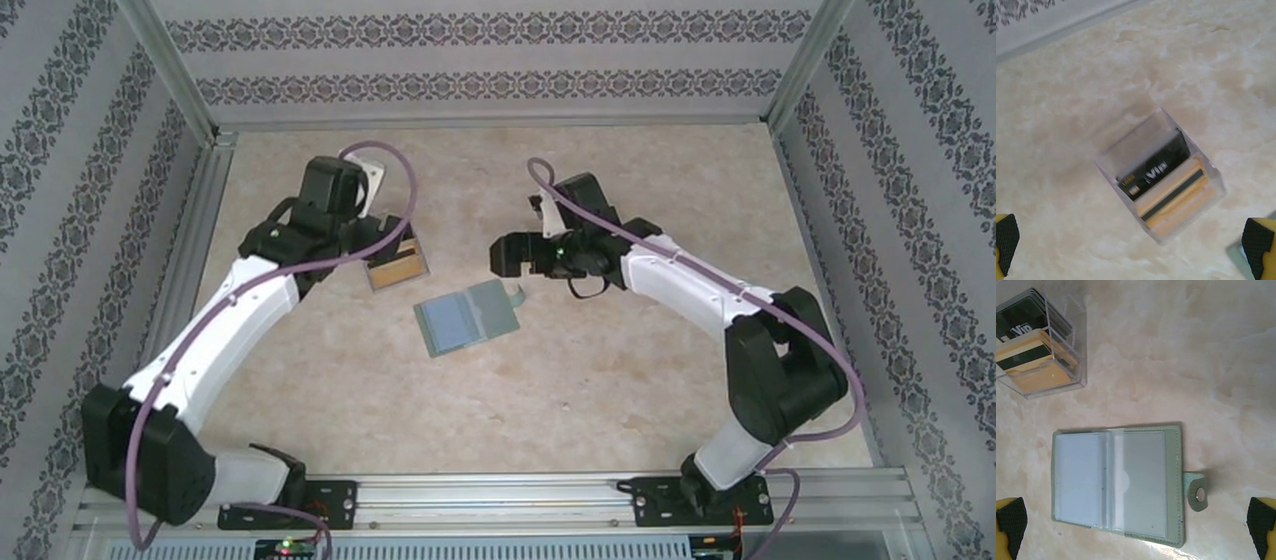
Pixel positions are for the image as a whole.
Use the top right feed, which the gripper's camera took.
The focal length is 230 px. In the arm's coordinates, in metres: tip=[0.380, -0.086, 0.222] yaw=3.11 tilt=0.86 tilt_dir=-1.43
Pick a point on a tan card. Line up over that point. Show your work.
Tan card: at (1176, 191)
Spot straight below the gripper: (1162, 233)
Gap right in the picture ≈ 0.020 m
Gap up in the picture ≈ 0.044 m
Picture right, in the arm's axes = (cos(yaw), sin(yaw)) = (cos(3.11), sin(3.11)) = (-1.000, 0.032)
Picture up, in the arm's axes = (-sin(yaw), cos(yaw)) = (-0.032, -1.000)
Move = gap right × picture right + gap up × picture up = 0.020 × (-1.000, 0.032) + 0.044 × (-0.032, -1.000) = (-0.021, -0.043) m
New position = tip + move = (0.380, -0.086) + (-0.021, -0.043) = (0.359, -0.129) m
Distance to move = √((-0.021)² + (-0.043)²) = 0.048 m
Lined up already (within 0.02 m)? 0.048 ≥ 0.02, so no
